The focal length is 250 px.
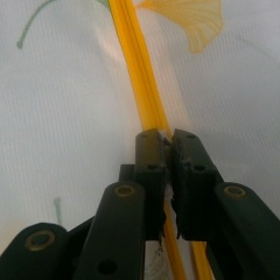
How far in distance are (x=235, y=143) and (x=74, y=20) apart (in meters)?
0.094

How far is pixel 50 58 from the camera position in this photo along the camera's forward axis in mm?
117

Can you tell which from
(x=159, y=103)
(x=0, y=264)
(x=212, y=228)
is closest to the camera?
(x=0, y=264)

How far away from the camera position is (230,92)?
0.116 m

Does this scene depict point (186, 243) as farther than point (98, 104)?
No

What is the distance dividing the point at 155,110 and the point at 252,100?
0.046m

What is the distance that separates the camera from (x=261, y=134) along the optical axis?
114 mm

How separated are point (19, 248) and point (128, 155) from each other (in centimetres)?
5.0

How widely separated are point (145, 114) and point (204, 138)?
0.032 meters

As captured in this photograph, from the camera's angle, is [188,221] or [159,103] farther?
[159,103]

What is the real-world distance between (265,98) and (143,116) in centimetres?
5.9

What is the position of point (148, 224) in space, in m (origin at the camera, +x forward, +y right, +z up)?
(0.077, 0.003, -0.026)

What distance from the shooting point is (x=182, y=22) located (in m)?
0.119

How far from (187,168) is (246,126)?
0.054 m

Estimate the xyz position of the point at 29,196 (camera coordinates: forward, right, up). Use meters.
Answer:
(0.112, -0.049, -0.025)

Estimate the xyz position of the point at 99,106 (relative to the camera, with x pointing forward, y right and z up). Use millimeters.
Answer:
(116, -18, 15)

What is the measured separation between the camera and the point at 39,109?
0.379ft

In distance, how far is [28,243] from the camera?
5.7 cm

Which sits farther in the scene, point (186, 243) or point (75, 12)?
point (75, 12)

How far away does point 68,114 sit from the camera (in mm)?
115

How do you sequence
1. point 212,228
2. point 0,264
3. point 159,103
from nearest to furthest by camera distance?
point 0,264 < point 212,228 < point 159,103

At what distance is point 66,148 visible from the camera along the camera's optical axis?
114 mm

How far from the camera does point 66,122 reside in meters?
0.115
